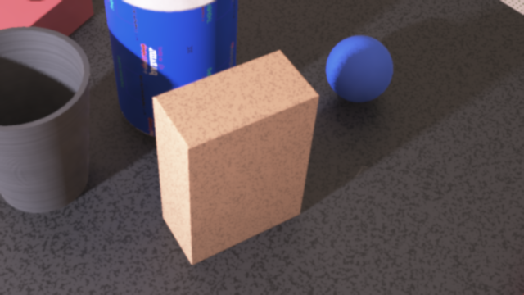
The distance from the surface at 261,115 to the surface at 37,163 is 0.12m.
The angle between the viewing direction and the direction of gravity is 40°.
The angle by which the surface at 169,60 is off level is 90°.
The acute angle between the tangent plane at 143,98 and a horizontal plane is 90°.
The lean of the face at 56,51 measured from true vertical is 8°.
